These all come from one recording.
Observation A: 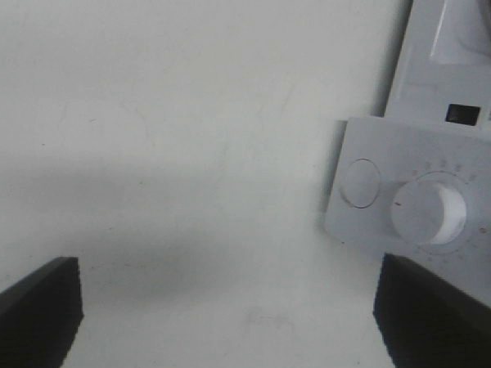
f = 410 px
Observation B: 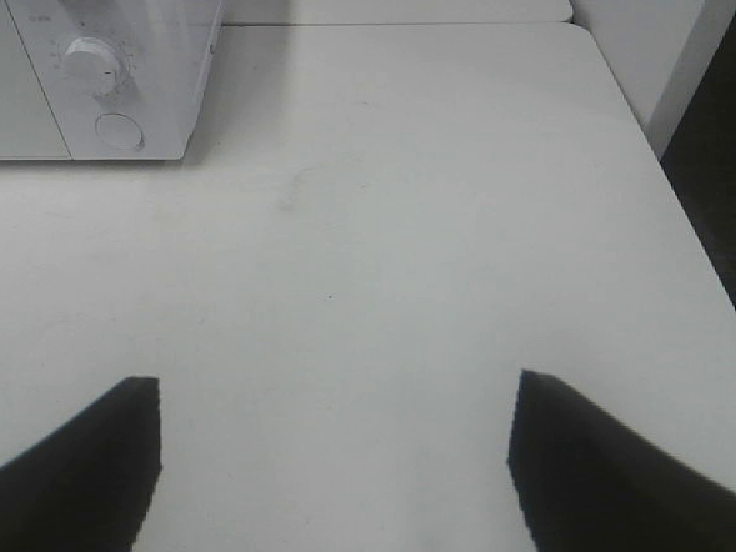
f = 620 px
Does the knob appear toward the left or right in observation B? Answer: left
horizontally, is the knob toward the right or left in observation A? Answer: right
